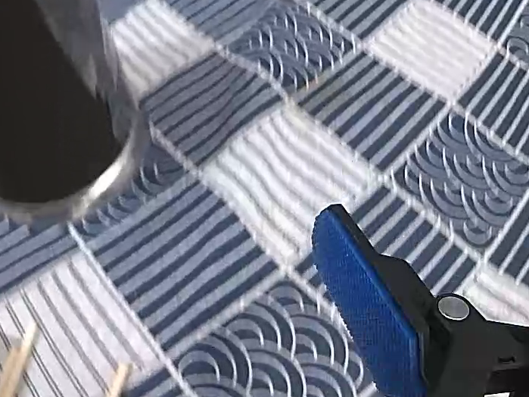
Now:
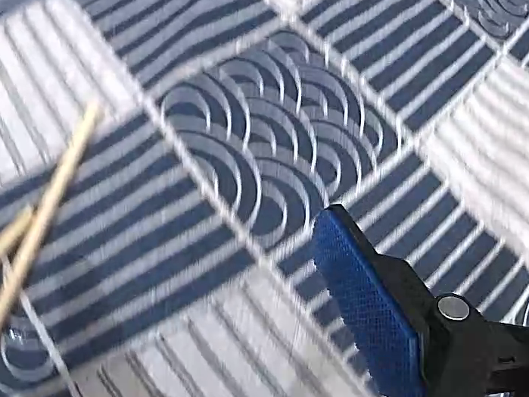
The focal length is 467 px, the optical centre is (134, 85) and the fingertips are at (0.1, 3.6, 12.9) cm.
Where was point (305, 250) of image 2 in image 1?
out of view
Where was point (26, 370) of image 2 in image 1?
out of view
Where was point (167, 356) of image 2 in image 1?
out of view
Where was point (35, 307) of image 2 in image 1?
out of view
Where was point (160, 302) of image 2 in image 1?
out of view
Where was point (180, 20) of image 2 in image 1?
[192, 285]
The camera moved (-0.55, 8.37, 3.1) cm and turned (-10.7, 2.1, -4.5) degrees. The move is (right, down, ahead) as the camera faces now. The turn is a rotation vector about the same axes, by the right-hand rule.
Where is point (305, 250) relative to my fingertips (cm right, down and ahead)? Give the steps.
In image 1: out of view, so can't triangulate
Depth ≈ 13.9 cm
Right of the camera ≈ 5.6 cm
Down from the camera ≈ 5.4 cm
Offset = (right, down, depth) - fingertips = (5.6, 5.4, 13.9) - (0.1, 3.6, 12.9) = (5.5, 1.8, 1.0) cm
Would closing now pinch that exact spot? no
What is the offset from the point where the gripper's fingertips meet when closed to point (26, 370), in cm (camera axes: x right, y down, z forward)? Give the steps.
In image 1: out of view, so can't triangulate
Depth ≈ 13.0 cm
Right of the camera ≈ -3.6 cm
Down from the camera ≈ 9.4 cm
Offset = (right, down, depth) - fingertips = (-3.6, 9.4, 13.0) - (0.1, 3.6, 12.9) = (-3.7, 5.8, 0.1) cm
Would closing now pinch that exact spot? no
